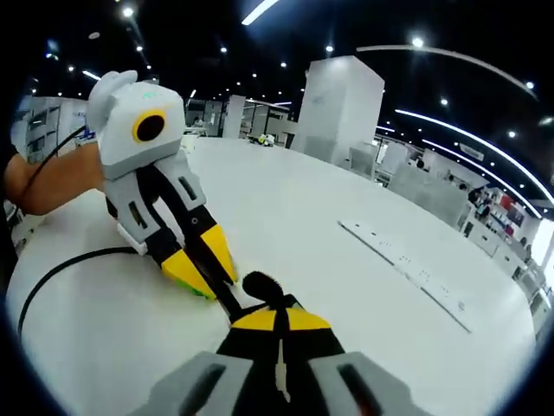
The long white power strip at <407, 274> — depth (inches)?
7.8 in
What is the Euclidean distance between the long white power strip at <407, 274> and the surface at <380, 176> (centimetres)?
226.3 cm
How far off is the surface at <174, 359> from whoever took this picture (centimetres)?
7.7 cm
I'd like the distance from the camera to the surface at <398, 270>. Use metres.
0.204 m
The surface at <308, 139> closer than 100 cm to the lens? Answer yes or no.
no
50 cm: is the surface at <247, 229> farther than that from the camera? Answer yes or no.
no
